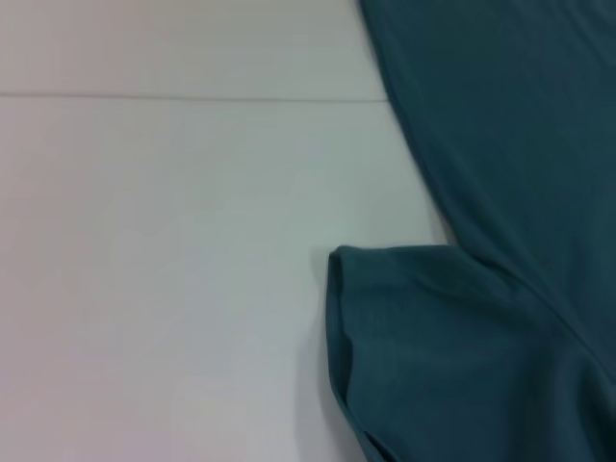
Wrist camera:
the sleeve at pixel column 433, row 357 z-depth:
25.0 centimeters
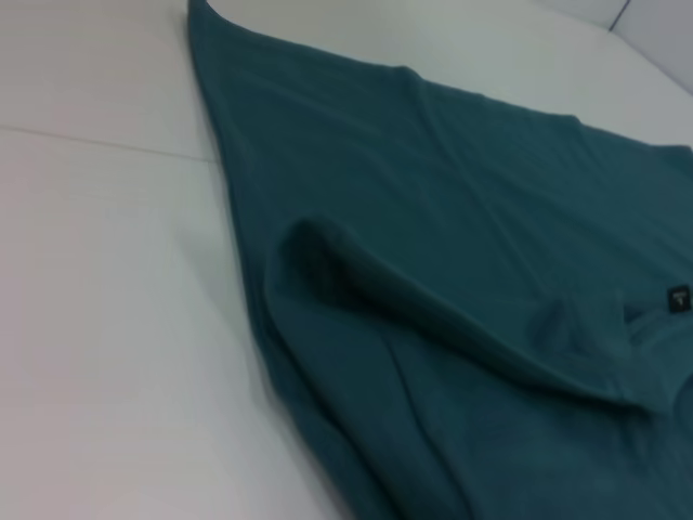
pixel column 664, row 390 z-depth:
34.1 centimeters
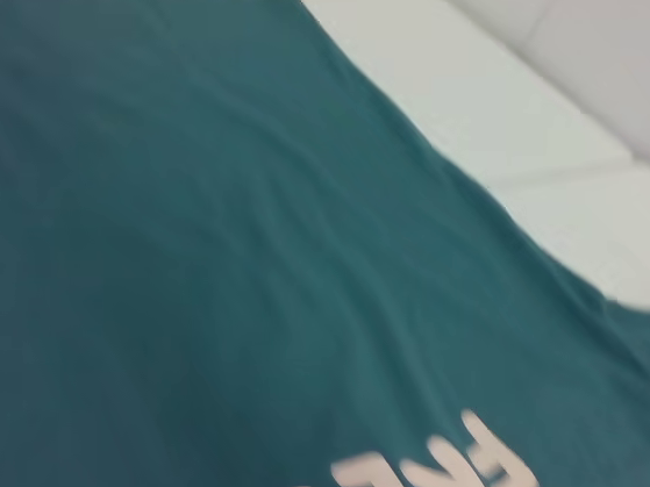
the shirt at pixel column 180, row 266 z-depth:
37.6 centimeters
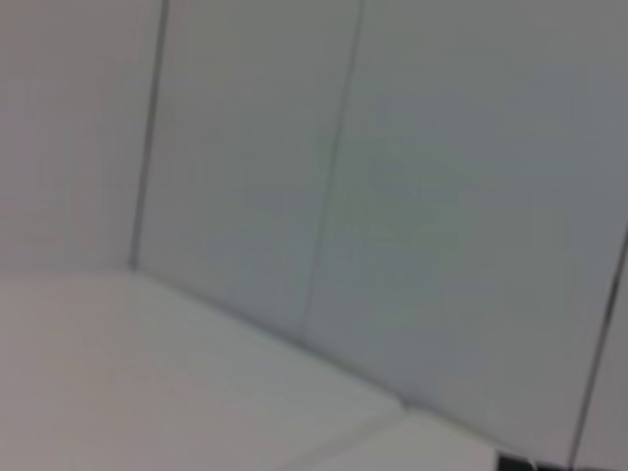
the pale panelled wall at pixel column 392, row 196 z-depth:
78.8 centimeters
